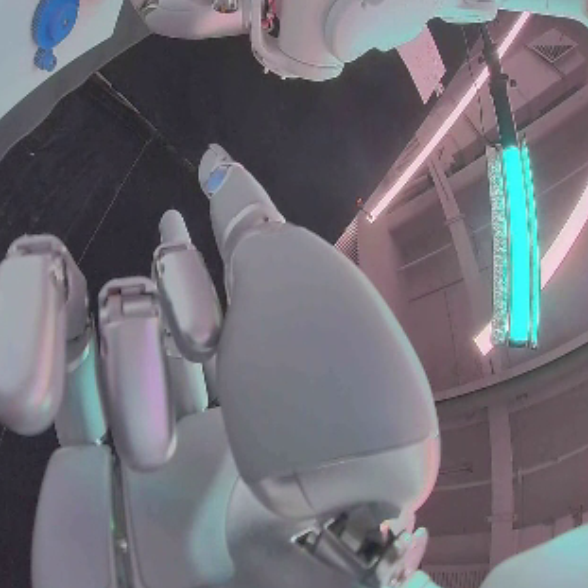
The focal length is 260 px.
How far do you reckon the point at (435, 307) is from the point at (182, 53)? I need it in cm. 303.1 cm.
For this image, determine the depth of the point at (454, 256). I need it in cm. 263.5 cm.
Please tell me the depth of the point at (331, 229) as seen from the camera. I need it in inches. 50.4 in.
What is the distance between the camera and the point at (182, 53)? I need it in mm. 700 mm.
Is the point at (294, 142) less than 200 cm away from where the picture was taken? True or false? True.
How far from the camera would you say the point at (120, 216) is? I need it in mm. 701 mm.
